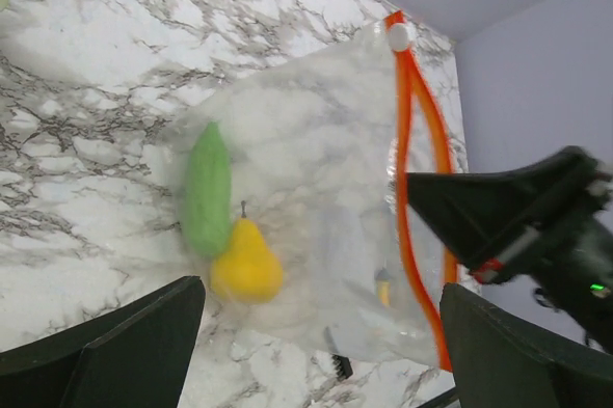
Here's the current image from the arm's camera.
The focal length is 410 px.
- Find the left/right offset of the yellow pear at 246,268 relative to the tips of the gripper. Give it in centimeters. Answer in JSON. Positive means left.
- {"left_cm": 8}
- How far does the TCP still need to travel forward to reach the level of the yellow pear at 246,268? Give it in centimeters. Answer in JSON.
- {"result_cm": 16}
